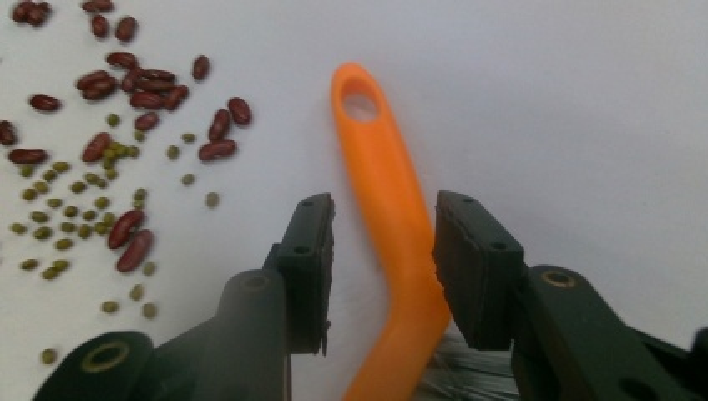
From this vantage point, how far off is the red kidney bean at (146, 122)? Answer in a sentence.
The red kidney bean at (146, 122) appears at a camera distance of 0.163 m.
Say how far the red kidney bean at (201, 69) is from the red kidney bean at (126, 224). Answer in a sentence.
The estimated distance from the red kidney bean at (126, 224) to the red kidney bean at (201, 69) is 0.083 m.
